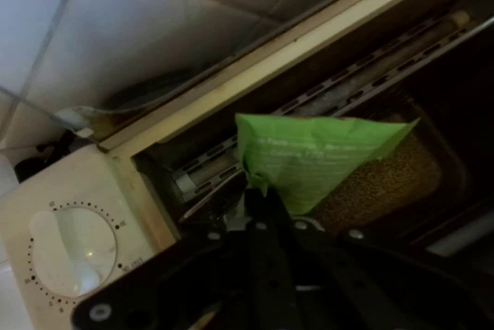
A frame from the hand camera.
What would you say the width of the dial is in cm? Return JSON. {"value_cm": 3.9}
